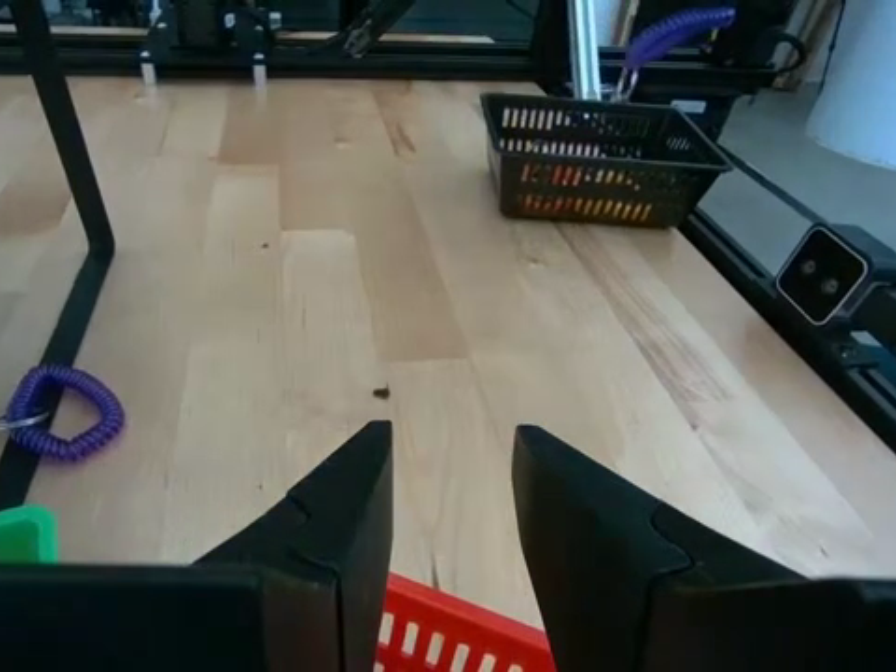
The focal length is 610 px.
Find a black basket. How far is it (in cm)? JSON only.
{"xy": [596, 161], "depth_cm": 38.8}
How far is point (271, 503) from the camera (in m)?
0.237
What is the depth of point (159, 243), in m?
0.373
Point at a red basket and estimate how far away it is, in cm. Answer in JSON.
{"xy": [443, 635], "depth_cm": 15.7}
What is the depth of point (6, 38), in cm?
60.2
